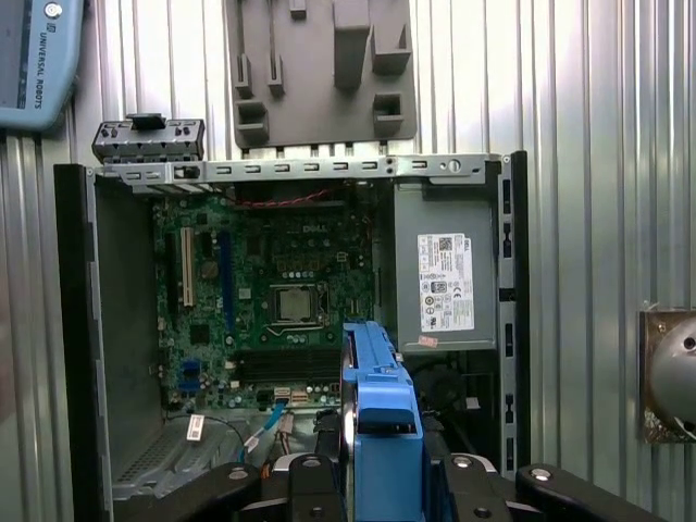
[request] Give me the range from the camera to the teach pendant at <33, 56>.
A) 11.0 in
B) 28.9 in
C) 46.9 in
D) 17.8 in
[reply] D) 17.8 in
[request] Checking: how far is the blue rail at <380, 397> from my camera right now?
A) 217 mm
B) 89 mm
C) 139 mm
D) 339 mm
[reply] C) 139 mm
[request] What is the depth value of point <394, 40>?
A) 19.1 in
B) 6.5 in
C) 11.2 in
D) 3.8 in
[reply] A) 19.1 in
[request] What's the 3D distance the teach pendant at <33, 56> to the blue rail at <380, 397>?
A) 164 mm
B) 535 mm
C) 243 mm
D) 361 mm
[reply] B) 535 mm
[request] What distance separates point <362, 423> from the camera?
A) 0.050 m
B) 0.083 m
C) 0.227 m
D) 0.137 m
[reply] D) 0.137 m
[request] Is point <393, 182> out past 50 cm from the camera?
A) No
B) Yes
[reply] A) No
